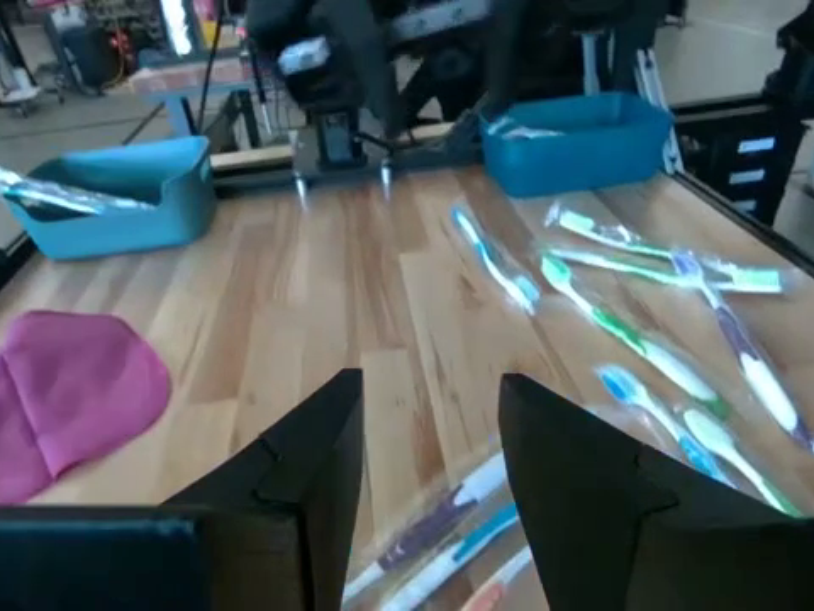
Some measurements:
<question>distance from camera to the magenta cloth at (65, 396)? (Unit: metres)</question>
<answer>0.396 metres.</answer>
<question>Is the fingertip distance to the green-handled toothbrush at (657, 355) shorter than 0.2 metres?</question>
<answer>No.</answer>
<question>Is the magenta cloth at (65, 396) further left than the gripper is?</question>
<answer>Yes.</answer>
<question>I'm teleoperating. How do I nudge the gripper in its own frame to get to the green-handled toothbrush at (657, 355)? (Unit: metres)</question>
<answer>0.172 metres right, 0.098 metres down and 0.238 metres forward.</answer>
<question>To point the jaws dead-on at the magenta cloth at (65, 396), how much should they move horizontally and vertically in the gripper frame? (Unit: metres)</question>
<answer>0.242 metres left and 0.139 metres down.</answer>
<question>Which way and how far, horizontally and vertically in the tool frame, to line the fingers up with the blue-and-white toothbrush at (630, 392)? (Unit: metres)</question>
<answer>0.140 metres right and 0.107 metres down.</answer>
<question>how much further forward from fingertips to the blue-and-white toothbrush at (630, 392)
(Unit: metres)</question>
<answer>0.201 metres.</answer>
